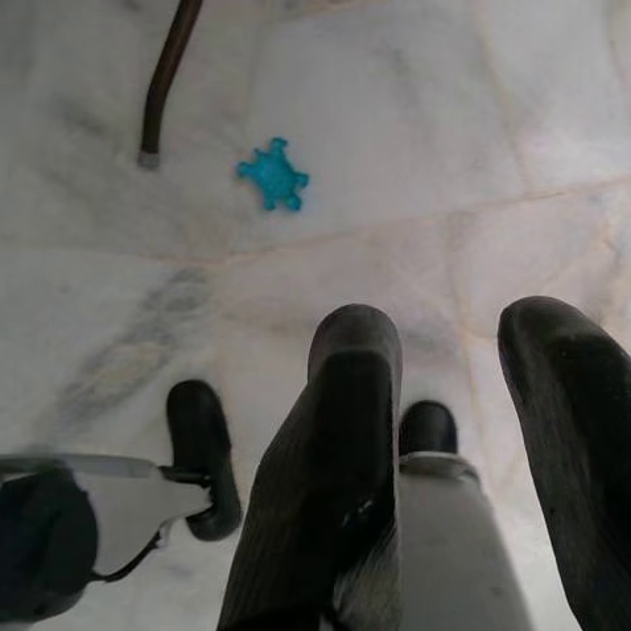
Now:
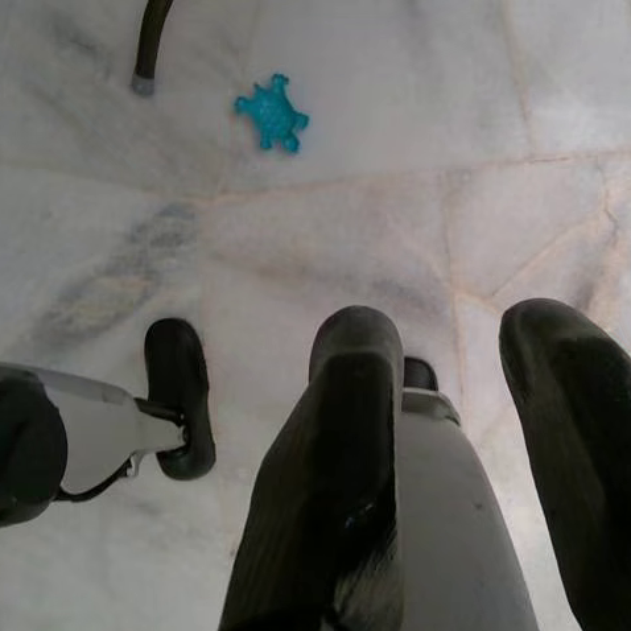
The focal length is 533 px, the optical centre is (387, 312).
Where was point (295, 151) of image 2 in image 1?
[297, 209]
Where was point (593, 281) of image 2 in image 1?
[599, 312]
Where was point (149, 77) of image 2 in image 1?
[154, 151]
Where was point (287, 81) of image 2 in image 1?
[285, 143]
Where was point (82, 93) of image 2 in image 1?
[92, 171]
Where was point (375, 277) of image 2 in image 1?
hidden
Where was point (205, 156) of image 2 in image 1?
[212, 221]
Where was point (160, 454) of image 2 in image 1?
[189, 519]
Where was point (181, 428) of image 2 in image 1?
[207, 489]
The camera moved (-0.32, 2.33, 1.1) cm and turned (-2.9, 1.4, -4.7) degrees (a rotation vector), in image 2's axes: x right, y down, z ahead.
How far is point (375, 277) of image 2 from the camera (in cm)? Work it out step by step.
Match in image 1: hidden, so can't triangulate
Estimated depth: about 61.8 cm
